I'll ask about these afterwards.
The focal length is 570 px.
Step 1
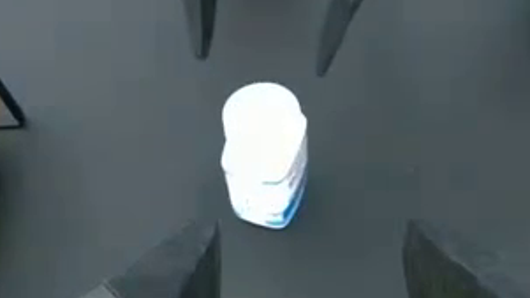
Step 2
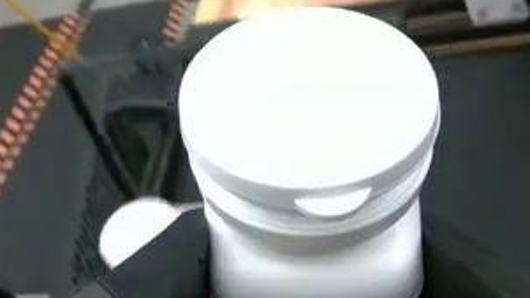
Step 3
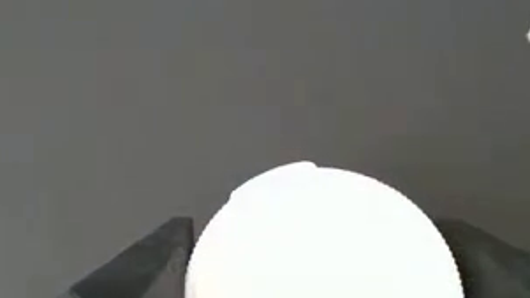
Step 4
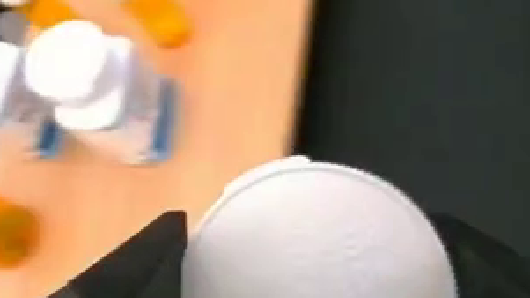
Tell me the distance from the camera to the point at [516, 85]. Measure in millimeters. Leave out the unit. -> 328
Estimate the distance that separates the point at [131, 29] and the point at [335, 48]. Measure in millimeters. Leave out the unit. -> 132
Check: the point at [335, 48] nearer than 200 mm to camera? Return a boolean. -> False
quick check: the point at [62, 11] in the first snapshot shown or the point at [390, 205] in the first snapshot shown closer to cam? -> point at [390, 205] in the first snapshot shown
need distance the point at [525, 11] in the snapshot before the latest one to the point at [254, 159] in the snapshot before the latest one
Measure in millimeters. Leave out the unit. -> 93
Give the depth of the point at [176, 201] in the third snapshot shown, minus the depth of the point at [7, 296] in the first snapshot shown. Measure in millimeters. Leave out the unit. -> -154
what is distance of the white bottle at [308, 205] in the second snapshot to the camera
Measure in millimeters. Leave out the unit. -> 73
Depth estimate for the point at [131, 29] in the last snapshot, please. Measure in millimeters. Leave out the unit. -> 364
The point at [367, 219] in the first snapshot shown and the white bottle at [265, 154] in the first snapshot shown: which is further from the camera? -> point at [367, 219] in the first snapshot shown
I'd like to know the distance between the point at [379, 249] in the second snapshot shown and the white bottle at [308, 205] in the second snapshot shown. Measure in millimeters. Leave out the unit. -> 19
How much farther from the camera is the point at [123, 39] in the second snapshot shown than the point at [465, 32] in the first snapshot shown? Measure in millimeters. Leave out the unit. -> 1993
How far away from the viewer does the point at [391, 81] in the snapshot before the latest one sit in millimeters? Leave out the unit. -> 175
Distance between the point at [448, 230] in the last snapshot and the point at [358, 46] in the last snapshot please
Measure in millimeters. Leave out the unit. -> 283
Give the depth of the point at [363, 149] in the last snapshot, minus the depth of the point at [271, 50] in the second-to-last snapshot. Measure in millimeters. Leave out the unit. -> 158
